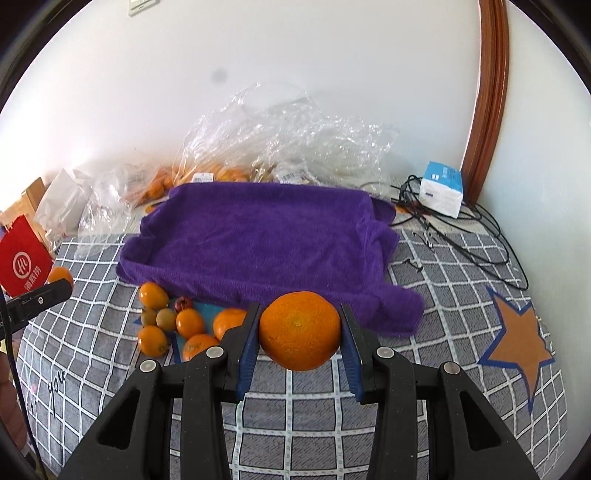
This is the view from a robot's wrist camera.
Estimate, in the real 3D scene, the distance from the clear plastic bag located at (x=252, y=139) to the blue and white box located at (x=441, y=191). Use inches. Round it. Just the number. 15
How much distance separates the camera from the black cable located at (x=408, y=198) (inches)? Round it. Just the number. 15
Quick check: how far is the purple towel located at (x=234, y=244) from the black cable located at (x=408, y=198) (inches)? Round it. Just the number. 12
